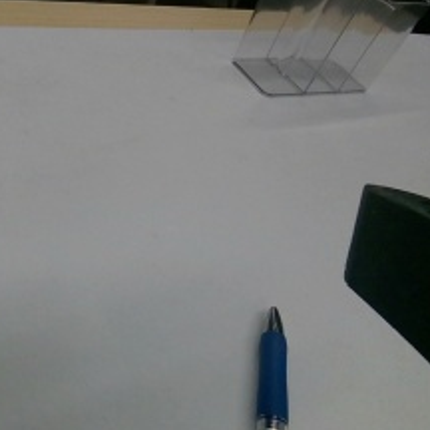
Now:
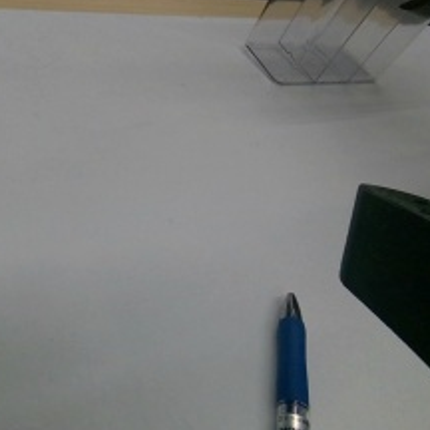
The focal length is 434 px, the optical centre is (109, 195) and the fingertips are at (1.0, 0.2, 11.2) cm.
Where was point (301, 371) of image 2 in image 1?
[281, 386]
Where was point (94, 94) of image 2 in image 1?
[84, 109]
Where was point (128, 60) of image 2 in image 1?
[118, 76]
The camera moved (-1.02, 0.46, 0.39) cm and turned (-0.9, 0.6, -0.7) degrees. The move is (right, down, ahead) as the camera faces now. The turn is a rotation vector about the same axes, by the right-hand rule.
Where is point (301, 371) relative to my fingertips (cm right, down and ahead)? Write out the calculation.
In image 1: (281, 386)
Lens distortion: small
With the camera's turn undone = (281, 386) rotated by (0.9, -0.6, 0.7) degrees = (272, 379)
Shift in x = 272 - 301 = -29 px
Pixels from centre = 272 - 109 = 163 px
Depth = (focal length · move right - pixels from centre · move ahead) / shift = (434 · (-1.02) - 163 · 0.39) / (-29) = (-442.68 - 63.57) / (-29) = -506.25 / (-29) = 17.5 cm
Right of the camera = (x - centre x) · depth / focal length = (301 - 109) · 17.5 / 434 = 7.7 cm
Down from the camera = (y - centre y) · depth / focal length = (371 - 195) · 17.5 / 434 = 7.1 cm
From the fingertips = (right, down, depth) - fingertips = (7.7, 7.1, 17.5) - (1.0, 0.2, 11.2) = (6.7, 6.9, 6.3) cm
Between the fingers? no
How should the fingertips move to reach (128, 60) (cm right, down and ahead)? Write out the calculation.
In image 1: (118, 76)
Lens distortion: small
With the camera's turn undone = (118, 76) rotated by (0.9, -0.6, 0.7) degrees = (115, 69)
Shift in x = 115 - 128 = -13 px
Pixels from centre = 115 - 109 = 6 px
Depth = (focal length · move right - pixels from centre · move ahead) / shift = (434 · (-1.02) - 6 · 0.39) / (-13) = (-442.68 - 2.34) / (-13) = -445.02 / (-13) = 34.2 cm
Right of the camera = (x - centre x) · depth / focal length = (128 - 109) · 34.2 / 434 = 1.5 cm
Down from the camera = (y - centre y) · depth / focal length = (60 - 195) · 34.2 / 434 = -10.6 cm
From the fingertips = (right, down, depth) - fingertips = (1.5, -10.6, 34.2) - (1.0, 0.2, 11.2) = (0.5, -10.8, 23.0) cm
Between the fingers? no
